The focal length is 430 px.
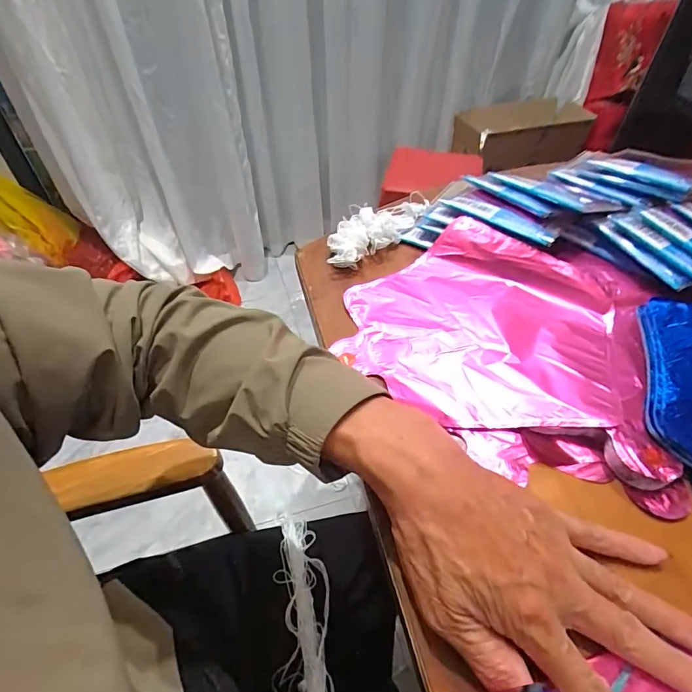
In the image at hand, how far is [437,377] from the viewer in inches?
13.96

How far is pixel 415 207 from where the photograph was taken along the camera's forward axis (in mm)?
499

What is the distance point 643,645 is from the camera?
0.222 meters

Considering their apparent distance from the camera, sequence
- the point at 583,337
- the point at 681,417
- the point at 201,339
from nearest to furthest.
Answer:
the point at 201,339 → the point at 681,417 → the point at 583,337

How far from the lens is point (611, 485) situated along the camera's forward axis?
0.298 m

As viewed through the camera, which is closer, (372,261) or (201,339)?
(201,339)

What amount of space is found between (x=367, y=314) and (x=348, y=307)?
1.9cm

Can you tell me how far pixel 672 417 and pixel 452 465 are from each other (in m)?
0.196

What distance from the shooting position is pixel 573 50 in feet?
5.800

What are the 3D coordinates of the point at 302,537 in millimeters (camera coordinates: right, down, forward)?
(-54, 237, 532)

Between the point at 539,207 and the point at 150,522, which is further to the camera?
the point at 150,522

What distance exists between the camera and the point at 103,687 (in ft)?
0.693

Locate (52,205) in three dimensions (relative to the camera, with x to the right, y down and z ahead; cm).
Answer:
(-97.6, -46.9, 143.2)

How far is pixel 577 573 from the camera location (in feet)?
0.771

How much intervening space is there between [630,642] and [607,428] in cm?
13.2

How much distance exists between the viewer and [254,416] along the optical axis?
26.4cm

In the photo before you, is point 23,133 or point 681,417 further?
point 23,133

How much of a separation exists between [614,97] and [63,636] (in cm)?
221.1

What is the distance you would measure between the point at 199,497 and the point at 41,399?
933 millimetres

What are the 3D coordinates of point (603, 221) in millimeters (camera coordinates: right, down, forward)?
(274, -132, 457)

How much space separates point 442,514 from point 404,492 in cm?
2.2

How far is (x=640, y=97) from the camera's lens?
1.661 metres

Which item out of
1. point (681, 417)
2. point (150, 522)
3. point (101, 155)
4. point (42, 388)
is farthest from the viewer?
point (101, 155)
